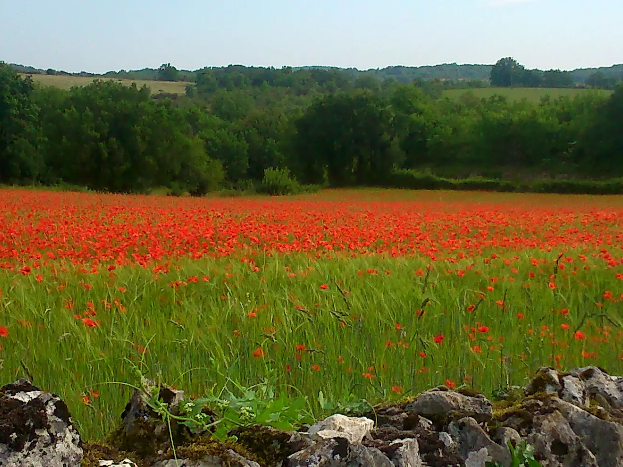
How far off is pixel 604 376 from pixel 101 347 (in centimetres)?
260

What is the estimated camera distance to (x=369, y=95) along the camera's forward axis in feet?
203

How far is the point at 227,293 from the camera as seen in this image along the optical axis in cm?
510

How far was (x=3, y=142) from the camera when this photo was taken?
161 ft

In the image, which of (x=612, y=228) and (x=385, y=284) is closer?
(x=385, y=284)

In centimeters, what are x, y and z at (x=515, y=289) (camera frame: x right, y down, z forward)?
(182, 50, 528)

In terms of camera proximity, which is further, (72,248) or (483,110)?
(483,110)

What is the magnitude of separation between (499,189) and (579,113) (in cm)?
1550

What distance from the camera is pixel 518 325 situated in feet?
14.1

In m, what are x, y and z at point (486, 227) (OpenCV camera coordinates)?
(4.02, -0.15, 13.64)

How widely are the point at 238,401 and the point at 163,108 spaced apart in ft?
174

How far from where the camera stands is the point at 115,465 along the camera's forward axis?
59.6 inches

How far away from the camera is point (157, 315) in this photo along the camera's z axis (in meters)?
4.32

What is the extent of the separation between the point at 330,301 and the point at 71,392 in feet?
7.22

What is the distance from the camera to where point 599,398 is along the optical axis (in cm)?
217

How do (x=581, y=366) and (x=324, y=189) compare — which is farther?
(x=324, y=189)

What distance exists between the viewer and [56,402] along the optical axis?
1509mm

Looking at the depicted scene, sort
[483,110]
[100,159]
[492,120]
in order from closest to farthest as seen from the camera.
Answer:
[100,159]
[492,120]
[483,110]

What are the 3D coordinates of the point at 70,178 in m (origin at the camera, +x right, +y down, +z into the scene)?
(-19.30, -4.45, 48.48)

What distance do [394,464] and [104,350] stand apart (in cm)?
230

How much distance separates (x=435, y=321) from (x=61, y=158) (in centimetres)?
4971

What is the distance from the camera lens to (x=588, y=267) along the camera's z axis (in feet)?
21.8

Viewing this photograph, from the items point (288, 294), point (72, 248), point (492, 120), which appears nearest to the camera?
point (288, 294)
